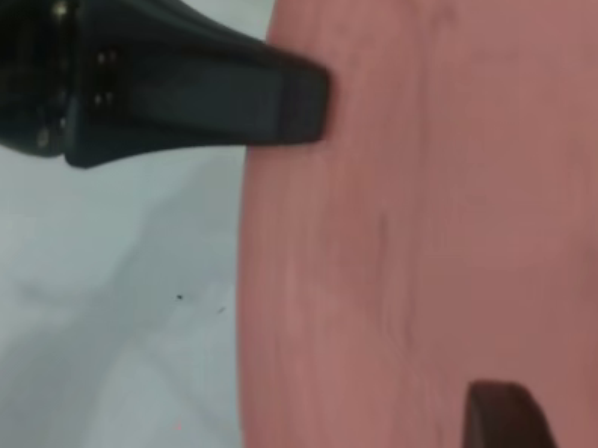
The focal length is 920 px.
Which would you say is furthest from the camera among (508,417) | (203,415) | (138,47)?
(203,415)

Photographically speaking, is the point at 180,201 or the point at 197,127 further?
the point at 180,201

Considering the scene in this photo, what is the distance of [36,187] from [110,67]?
423mm

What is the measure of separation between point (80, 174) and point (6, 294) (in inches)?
3.99

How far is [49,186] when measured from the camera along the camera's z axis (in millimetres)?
664

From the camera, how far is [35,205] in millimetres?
668

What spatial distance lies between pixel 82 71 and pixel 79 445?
32.4cm

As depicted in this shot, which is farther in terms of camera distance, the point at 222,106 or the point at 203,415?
the point at 203,415

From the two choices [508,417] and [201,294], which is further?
[201,294]

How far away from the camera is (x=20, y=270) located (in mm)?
649

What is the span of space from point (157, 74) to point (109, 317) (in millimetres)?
307

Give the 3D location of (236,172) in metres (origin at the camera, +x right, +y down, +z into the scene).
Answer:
(-0.036, -0.030, 0.531)

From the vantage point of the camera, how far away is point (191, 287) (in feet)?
1.71

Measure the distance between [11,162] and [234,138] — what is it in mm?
469

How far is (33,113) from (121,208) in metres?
0.33

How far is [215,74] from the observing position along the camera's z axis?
28.6 centimetres

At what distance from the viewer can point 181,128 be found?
290mm

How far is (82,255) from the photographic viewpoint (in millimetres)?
604

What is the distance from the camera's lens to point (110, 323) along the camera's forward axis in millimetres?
558

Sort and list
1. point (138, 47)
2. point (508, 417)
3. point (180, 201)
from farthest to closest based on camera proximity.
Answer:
point (180, 201) → point (138, 47) → point (508, 417)

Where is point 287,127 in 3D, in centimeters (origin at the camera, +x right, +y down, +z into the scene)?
(-0.4, -3.1, 29.8)

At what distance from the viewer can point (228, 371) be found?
1.566 ft

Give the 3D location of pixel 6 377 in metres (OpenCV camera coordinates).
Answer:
(-0.195, 0.103, 0.610)
